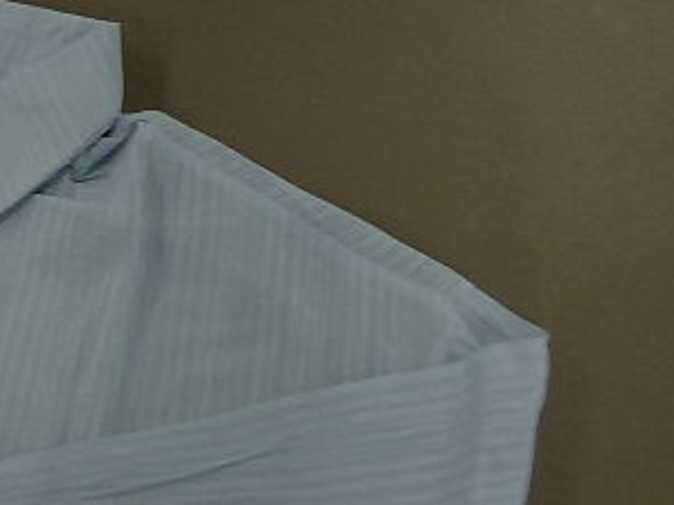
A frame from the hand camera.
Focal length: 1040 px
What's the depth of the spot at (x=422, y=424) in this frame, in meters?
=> Roughly 0.38 meters from the viewpoint.
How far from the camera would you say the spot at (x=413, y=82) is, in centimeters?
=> Roughly 42 centimeters.
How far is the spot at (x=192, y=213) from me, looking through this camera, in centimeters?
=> I'd estimate 41 centimeters.
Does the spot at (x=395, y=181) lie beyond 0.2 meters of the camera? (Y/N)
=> Y
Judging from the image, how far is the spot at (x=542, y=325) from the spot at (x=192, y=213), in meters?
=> 0.14 meters or so.
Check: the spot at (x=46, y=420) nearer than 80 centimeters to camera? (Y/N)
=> Y
